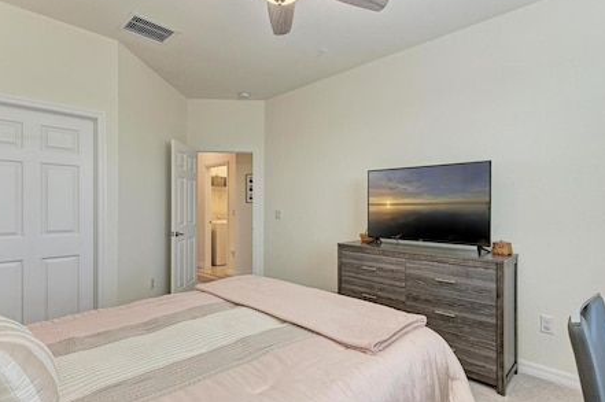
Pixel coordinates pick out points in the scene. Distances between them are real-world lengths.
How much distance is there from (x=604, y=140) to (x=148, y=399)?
109 inches

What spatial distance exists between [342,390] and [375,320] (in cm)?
53

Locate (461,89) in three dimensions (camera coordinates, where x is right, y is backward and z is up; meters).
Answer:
(1.33, -2.85, 0.92)

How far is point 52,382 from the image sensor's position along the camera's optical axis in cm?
105

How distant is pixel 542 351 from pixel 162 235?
12.7ft

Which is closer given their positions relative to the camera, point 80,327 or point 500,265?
point 80,327

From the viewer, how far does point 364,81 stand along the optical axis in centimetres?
365

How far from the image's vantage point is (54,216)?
126 inches

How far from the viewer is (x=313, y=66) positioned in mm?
3737

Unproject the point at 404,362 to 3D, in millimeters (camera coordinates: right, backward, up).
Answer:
(372, -1253, -584)

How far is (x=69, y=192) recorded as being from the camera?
329 cm

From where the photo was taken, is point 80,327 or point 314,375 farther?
point 80,327

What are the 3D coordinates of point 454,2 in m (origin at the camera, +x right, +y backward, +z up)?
(1.09, -2.46, 1.41)

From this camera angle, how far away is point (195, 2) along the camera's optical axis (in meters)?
2.65

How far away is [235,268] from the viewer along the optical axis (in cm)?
648

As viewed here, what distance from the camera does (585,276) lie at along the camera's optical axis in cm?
219

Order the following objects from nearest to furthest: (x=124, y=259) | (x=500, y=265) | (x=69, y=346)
(x=69, y=346)
(x=500, y=265)
(x=124, y=259)

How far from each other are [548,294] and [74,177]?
3.88 m

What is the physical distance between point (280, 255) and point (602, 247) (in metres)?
3.37

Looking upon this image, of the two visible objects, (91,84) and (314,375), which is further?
(91,84)

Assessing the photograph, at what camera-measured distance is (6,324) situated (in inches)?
46.2

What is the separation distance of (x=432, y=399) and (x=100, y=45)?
3.64 metres

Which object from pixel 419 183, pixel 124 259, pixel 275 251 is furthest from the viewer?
pixel 275 251
